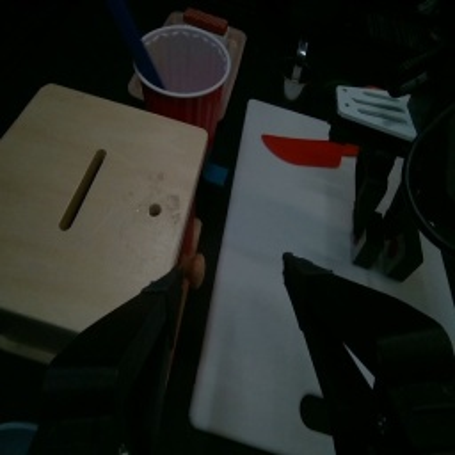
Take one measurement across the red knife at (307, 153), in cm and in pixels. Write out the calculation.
Real size ≈ 3.8 cm
Edges: (307, 166), (309, 140)
Apparent size = √((309 − 307)² + (166 − 140)²) = 26 px
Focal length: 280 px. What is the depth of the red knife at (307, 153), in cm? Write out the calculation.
Distance from the camera = focal length × real size ÷ apparent size = 280 × 3.8 ÷ 26 = 40.9 cm
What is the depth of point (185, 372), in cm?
25.2
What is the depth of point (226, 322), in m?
0.27
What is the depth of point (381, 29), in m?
0.60
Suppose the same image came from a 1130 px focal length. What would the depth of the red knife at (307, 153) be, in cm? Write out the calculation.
Distance from the camera = focal length × real size ÷ apparent size = 1130 × 3.8 ÷ 26 = 165.2 cm
